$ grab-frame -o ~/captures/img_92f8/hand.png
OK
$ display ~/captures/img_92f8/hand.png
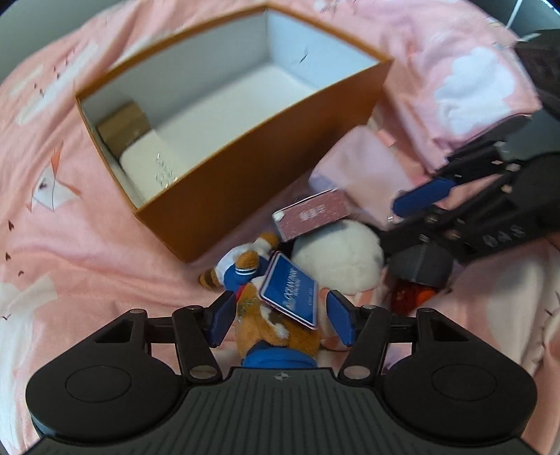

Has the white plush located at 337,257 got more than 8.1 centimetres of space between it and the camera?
yes
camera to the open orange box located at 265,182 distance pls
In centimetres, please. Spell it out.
twenty-three centimetres
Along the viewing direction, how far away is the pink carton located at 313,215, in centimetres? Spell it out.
twenty centimetres
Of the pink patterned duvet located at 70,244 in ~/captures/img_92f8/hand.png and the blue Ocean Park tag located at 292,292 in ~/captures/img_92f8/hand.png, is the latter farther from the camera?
no
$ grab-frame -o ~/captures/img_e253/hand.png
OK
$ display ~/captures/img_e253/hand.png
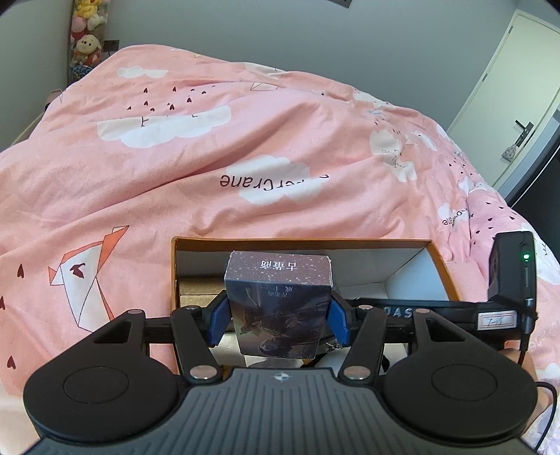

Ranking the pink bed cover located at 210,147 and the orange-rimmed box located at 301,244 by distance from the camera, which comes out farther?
the pink bed cover
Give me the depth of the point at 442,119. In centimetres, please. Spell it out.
one hundred ninety-nine centimetres
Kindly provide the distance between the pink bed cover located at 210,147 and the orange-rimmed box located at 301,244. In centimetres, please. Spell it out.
twenty-one centimetres
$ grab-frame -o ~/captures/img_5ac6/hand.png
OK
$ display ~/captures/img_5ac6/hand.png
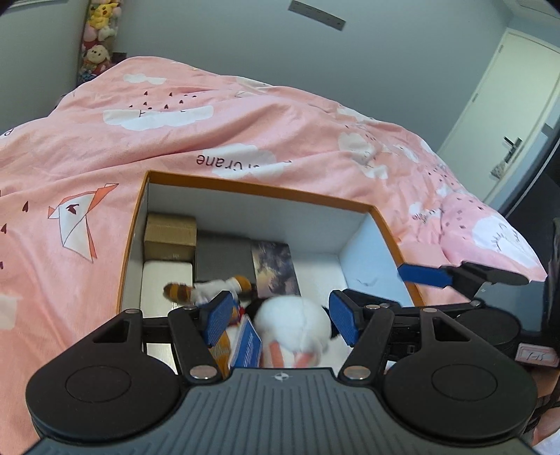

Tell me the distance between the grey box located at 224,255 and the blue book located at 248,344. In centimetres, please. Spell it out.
thirteen centimetres
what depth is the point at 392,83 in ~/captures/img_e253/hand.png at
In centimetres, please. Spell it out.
one hundred seventy-two centimetres
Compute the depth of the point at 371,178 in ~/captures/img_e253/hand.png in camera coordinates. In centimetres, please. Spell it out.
forty-four centimetres
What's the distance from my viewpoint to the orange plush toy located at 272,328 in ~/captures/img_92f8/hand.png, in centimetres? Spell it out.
thirteen centimetres
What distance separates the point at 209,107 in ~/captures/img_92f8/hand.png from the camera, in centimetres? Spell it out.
thirty-three centimetres
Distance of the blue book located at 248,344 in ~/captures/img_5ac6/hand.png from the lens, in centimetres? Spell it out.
twenty-one centimetres
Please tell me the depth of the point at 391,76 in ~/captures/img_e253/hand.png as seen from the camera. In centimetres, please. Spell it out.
one hundred sixty-seven centimetres
